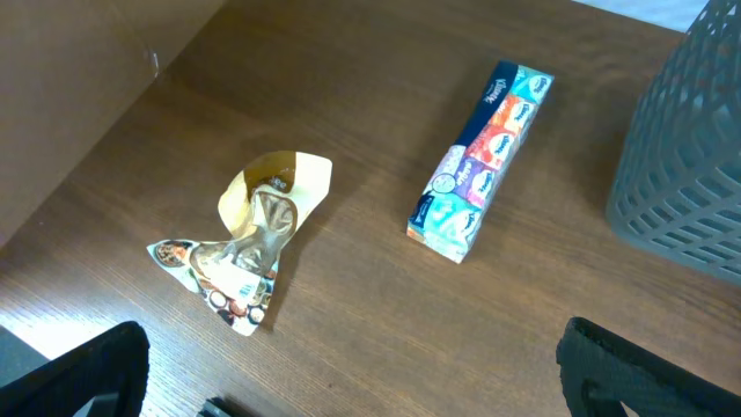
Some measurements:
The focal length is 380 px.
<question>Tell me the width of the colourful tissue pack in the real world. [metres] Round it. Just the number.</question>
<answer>0.07</answer>
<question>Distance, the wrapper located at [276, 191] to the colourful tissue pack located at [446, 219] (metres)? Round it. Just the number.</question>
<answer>0.20</answer>
